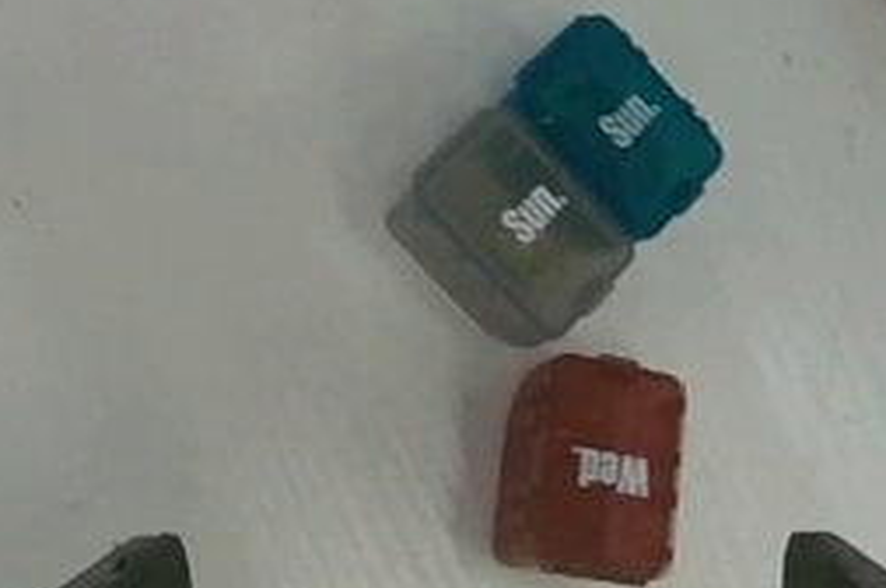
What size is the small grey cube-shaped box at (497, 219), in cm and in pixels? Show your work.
Actual size ≈ 3.9 cm
Opposite edges: (435, 153), (586, 313)
Size in the image = √((586 - 435)² + (313 - 153)²) = 220 px
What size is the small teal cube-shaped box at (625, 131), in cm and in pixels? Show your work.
Actual size ≈ 4.0 cm
Opposite edges: (547, 45), (691, 203)
Size in the image = √((691 - 547)² + (203 - 45)²) = 214 px
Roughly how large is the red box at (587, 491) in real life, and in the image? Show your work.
Actual size ≈ 3.8 cm
Opposite edges: (578, 574), (603, 359)
Size in the image = √((603 - 578)² + (574 - 359)²) = 216 px
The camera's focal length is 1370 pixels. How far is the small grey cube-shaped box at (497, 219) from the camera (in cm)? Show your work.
Distance = focal length × actual size / size in the image = 1370 × 3.9 / 220 = 24.3 cm
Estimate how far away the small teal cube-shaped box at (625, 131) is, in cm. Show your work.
Distance = focal length × actual size / size in the image = 1370 × 4.0 / 214 = 25.6 cm
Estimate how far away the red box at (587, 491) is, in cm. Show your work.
Distance = focal length × actual size / size in the image = 1370 × 3.8 / 216 = 24.1 cm
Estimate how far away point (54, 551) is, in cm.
22.6
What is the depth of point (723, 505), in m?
0.276
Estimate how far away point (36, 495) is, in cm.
22.7
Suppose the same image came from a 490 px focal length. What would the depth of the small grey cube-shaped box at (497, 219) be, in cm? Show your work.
Distance = focal length × actual size / size in the image = 490 × 3.9 / 220 = 8.7 cm
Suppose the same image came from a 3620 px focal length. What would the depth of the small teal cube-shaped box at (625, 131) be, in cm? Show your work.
Distance = focal length × actual size / size in the image = 3620 × 4.0 / 214 = 67.7 cm
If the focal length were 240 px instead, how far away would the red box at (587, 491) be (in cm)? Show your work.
Distance = focal length × actual size / size in the image = 240 × 3.8 / 216 = 4.2 cm
